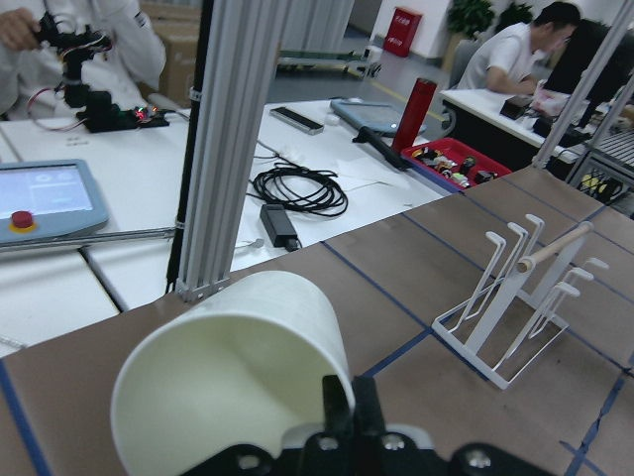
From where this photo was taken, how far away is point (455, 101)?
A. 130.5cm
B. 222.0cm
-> B
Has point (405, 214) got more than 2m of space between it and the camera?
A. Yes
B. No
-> B
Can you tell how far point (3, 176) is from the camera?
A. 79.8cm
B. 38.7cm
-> A
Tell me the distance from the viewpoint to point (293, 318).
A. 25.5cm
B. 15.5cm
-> B
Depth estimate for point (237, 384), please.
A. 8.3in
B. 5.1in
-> A
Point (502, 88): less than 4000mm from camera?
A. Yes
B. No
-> A
